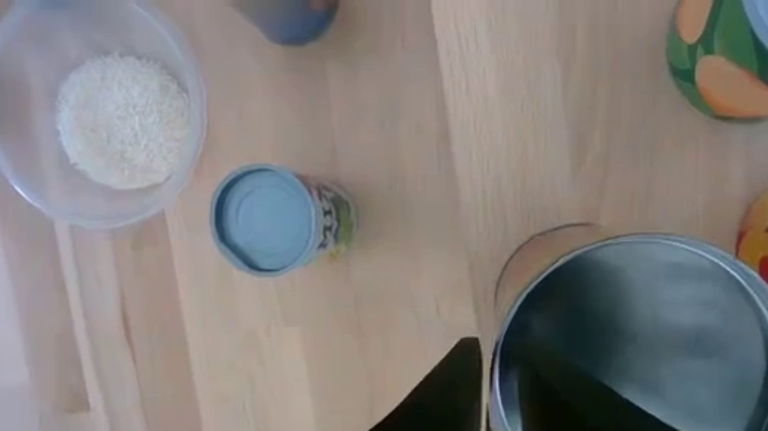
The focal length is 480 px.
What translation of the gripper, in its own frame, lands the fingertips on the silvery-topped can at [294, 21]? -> left 11.5 cm; up 10.3 cm; forward 25.3 cm
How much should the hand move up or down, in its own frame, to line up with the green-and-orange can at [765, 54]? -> up 6.8 cm
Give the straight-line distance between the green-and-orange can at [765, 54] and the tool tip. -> 12.0 cm
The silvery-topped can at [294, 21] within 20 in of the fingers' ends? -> yep
